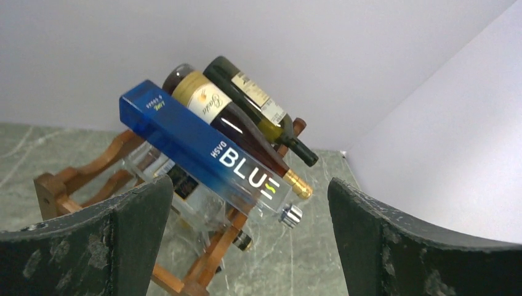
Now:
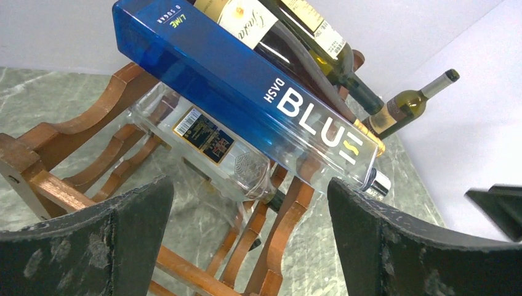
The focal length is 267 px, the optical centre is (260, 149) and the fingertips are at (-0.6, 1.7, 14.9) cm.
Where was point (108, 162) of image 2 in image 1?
[103, 197]
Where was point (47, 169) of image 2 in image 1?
[67, 195]
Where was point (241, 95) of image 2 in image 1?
[196, 152]
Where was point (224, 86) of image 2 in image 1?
[186, 147]
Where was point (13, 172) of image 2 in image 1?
[48, 196]
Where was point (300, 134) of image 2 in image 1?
[234, 179]
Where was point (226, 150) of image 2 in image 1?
[191, 191]
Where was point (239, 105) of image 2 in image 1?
[196, 159]
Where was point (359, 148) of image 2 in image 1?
[276, 189]
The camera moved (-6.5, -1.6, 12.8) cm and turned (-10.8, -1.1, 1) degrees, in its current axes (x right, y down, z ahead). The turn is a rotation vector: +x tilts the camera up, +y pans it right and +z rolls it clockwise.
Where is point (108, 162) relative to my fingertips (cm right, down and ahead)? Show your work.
Same point in image 1: (103, 197)
Lens distortion: small
With the camera's turn undone = (103, 197) rotated by (10.8, 1.1, -1) degrees = (113, 149)
Parallax in y = 149 - 162 = -13 px
Pixels from centre = 149 - 149 = 0 px
Depth = (focal length * move down - pixels from centre * move ahead) / parallax = (267 * (-1.6) - 0 * 12.8) / (-13) = (-427.2 - 0) / (-13) = -427.2 / (-13) = 32.9 cm
Right of the camera = (x - centre x) * depth / focal length = (108 - 260) * 32.9 / 267 = -18.7 cm
Down from the camera = (y - centre y) * depth / focal length = (162 - 149) * 32.9 / 267 = 1.6 cm
Offset = (right, down, depth) - fingertips = (-18.7, 1.6, 32.9) - (-0.6, 1.7, 14.9) = (-18.1, -0.1, 18.0) cm
Between the fingers? no
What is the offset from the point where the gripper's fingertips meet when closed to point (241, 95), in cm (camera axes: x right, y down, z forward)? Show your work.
Same point in image 1: (196, 152)
Lens distortion: small
With the camera's turn undone = (196, 152) rotated by (10.8, 1.1, -1) degrees = (200, 102)
Parallax in x = 200 - 241 = -41 px
Pixels from centre = 200 - 260 = -60 px
Depth = (focal length * move right - pixels from centre * move ahead) / parallax = (267 * (-6.5) - (-60) * 12.8) / (-41) = (-1735.5 - (-768)) / (-41) = -967.5 / (-41) = 23.6 cm
Right of the camera = (x - centre x) * depth / focal length = (241 - 260) * 23.6 / 267 = -1.7 cm
Down from the camera = (y - centre y) * depth / focal length = (95 - 149) * 23.6 / 267 = -4.8 cm
Offset = (right, down, depth) - fingertips = (-1.7, -4.8, 23.6) - (-0.6, 1.7, 14.9) = (-1.1, -6.5, 8.7) cm
Between the fingers? no
